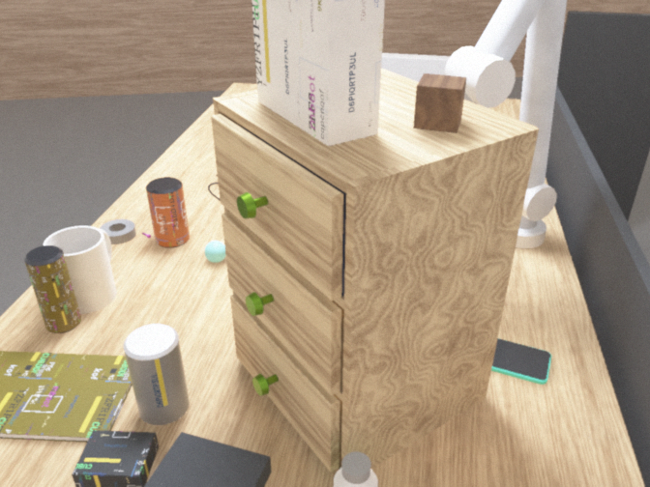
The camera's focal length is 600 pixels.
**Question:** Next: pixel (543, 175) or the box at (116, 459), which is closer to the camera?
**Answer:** The box at (116, 459)

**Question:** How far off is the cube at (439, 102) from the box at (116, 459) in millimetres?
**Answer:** Around 544 mm

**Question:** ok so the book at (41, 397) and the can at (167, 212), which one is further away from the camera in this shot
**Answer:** The can

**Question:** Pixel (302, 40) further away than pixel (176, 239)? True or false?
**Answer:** False

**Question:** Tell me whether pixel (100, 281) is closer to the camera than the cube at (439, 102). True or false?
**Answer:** False

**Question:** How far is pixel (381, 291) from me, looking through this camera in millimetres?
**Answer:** Around 586 mm

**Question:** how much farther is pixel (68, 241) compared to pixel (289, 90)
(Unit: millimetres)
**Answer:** Around 390 mm

